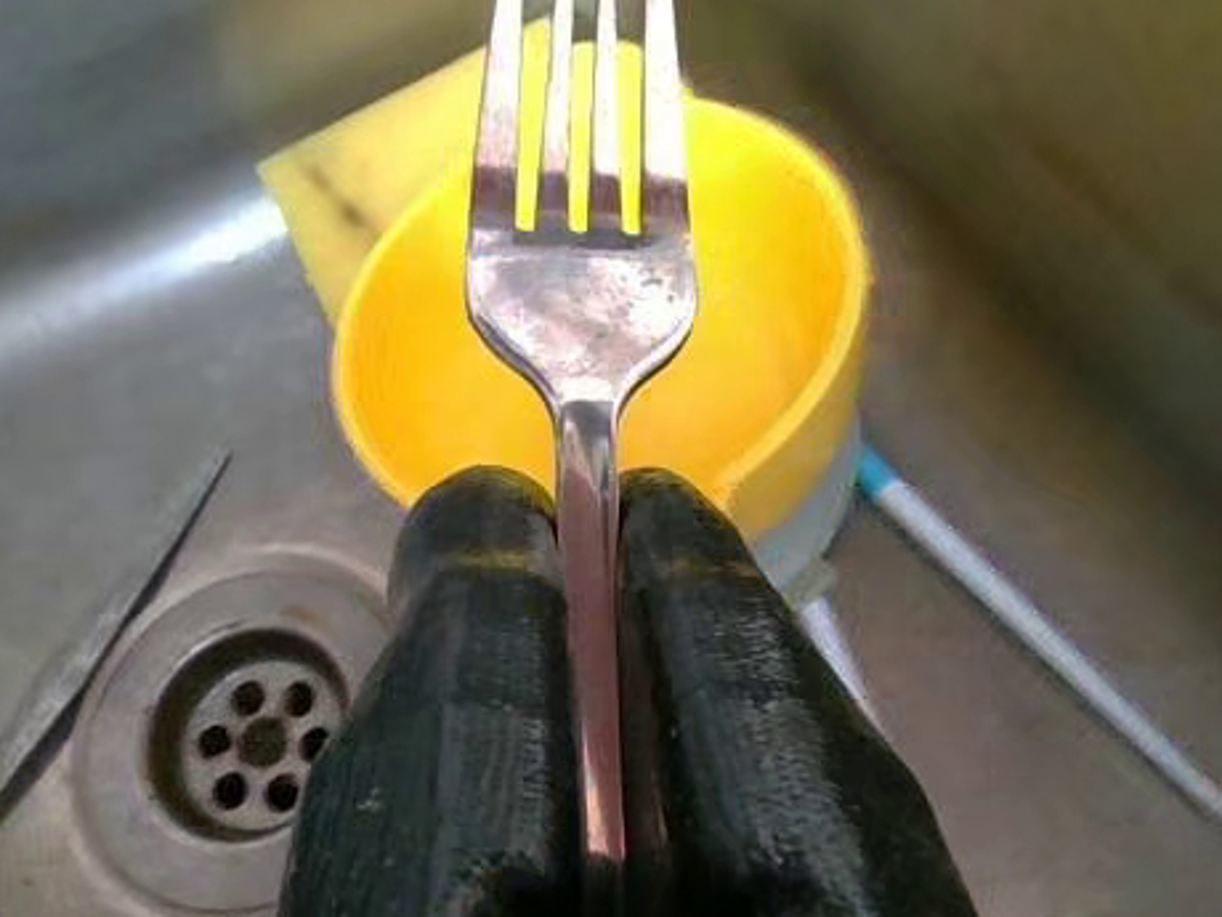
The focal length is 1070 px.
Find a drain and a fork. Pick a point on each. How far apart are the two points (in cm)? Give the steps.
Drain: at (205, 724), depth ≈ 26.1 cm
Fork: at (591, 309), depth ≈ 11.1 cm
Difference in the image plane ≈ 11.6 cm
Depth difference = 26.1 − 11.1 = 15.0 cm
Straight-line distance = √(difference in the image plane² + depth difference²) = √(11.6² + 15.0²) = 19.0 cm
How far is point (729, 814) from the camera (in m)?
0.06
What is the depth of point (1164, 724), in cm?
20.3
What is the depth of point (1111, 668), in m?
0.21
